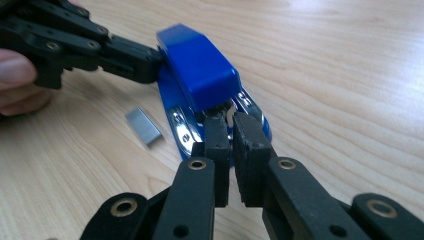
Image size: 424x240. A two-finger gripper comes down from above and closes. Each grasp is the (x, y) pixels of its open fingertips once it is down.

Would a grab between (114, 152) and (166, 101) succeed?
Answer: No

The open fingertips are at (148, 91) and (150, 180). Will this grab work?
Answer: Yes

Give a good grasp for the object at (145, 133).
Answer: [[132, 107], [161, 156]]

